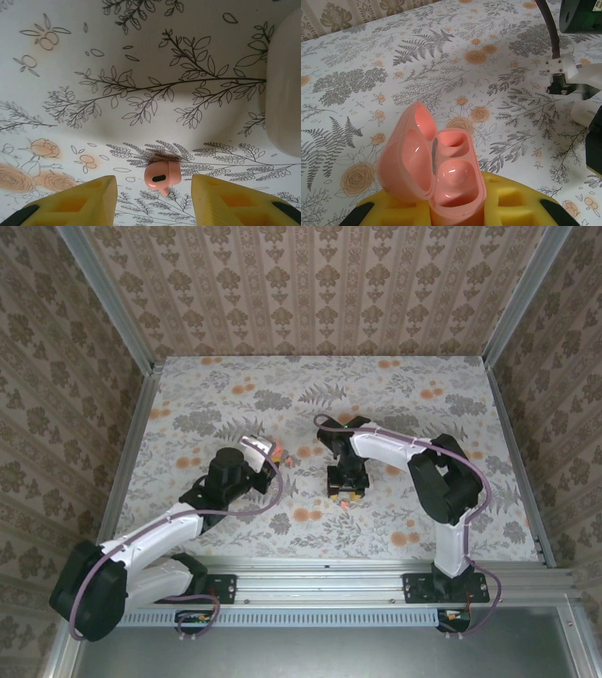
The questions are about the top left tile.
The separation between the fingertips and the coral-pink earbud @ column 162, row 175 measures 10 mm.
